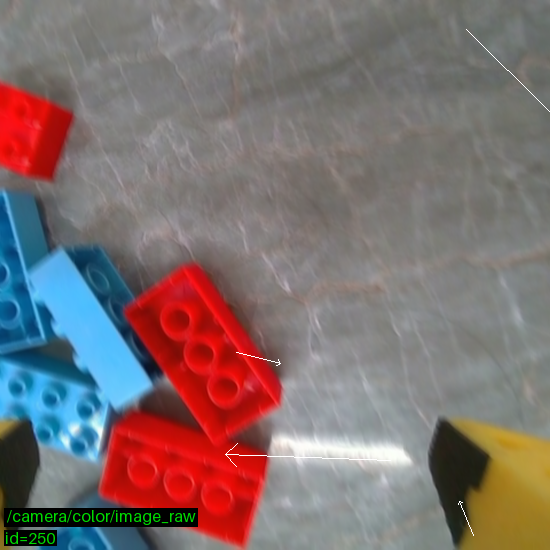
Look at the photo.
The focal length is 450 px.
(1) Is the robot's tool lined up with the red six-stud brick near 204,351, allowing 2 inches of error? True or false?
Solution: True.
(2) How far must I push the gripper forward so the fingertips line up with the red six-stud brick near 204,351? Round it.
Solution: The red six-stud brick near 204,351 is 3 inches ahead.
